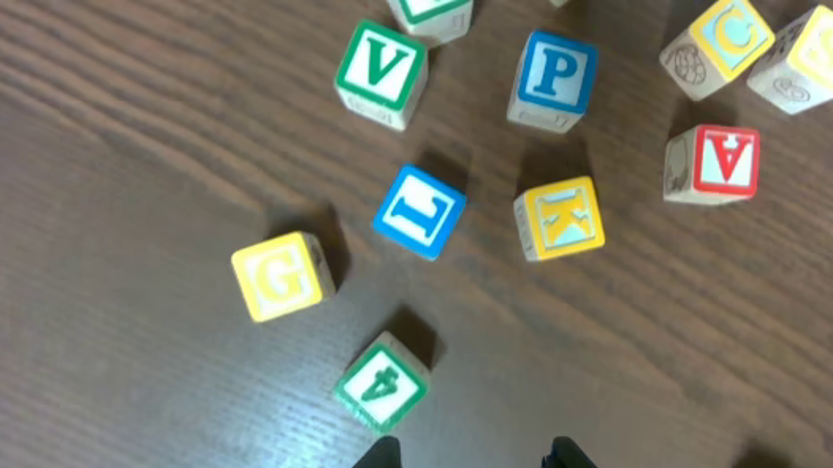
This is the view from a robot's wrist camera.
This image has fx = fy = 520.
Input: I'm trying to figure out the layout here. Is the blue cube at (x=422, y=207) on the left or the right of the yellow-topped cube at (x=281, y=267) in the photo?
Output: right
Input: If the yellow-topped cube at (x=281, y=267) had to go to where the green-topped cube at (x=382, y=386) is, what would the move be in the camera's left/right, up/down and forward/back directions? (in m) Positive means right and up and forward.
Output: 0.041, -0.049, 0.005
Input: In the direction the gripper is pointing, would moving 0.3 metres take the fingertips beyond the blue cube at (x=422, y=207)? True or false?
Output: true
